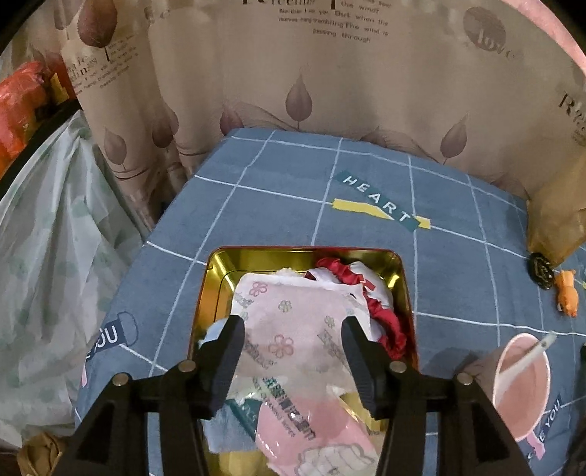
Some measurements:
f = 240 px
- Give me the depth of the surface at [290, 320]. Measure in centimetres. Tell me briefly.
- The depth of the surface at [290, 320] is 13.6 cm.
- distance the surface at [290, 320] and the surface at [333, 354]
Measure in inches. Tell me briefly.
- Between the surface at [290, 320] and the surface at [333, 354], the distance is 1.3 in.
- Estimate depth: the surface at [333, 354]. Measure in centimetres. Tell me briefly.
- Along the camera's viewing axis, the surface at [333, 354] is 12.3 cm out.
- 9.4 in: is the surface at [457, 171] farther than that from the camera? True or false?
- true
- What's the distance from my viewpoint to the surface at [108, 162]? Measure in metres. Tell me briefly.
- Along the camera's viewing axis, the surface at [108, 162] is 0.374 m out.
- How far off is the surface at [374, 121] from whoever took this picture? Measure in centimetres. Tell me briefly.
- The depth of the surface at [374, 121] is 35.2 cm.
